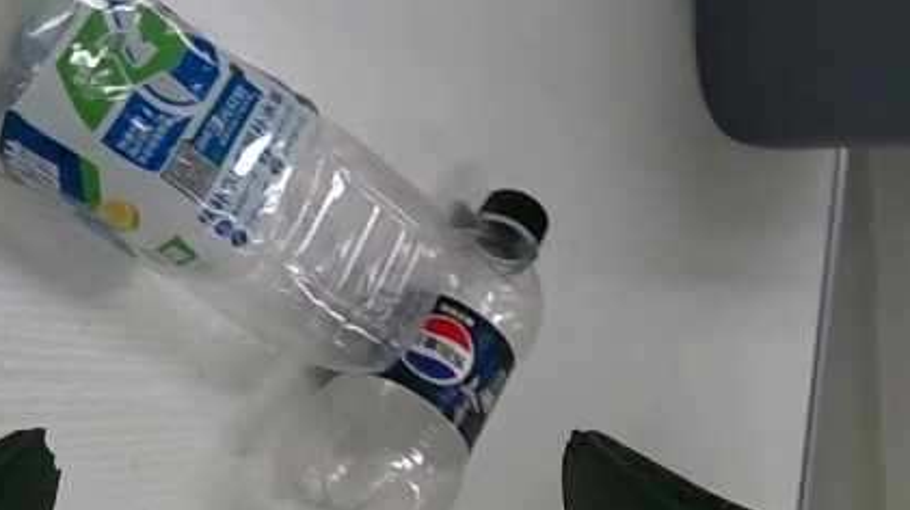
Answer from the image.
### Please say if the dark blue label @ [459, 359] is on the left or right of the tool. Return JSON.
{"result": "right"}

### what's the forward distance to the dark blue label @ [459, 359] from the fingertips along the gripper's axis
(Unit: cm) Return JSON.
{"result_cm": 10}

